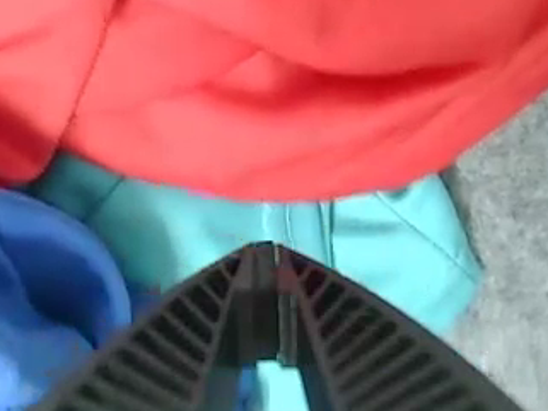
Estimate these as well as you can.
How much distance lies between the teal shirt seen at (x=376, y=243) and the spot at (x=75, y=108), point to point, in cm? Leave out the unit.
9.1
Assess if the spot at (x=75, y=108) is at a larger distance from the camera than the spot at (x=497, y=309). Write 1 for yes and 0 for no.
0
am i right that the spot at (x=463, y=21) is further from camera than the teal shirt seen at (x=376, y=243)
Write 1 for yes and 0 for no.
0
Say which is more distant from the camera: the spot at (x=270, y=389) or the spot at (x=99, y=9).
spot at (x=270, y=389)
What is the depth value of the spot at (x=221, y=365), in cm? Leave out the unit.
10.8
